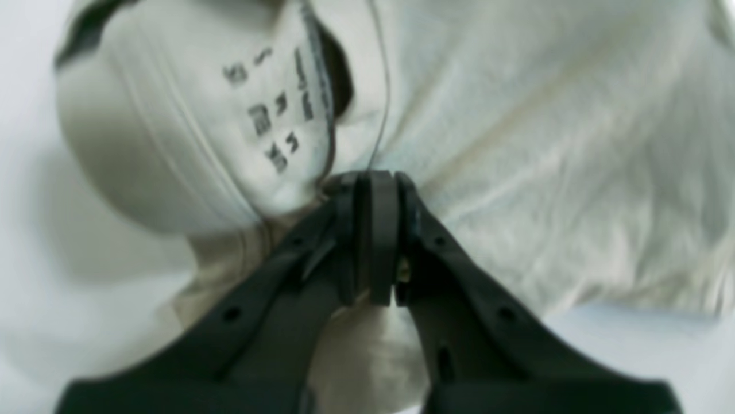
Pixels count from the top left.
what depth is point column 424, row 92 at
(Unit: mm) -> 124mm
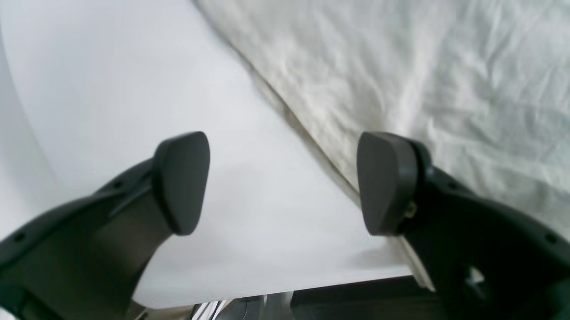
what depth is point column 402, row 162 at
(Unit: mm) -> 72mm
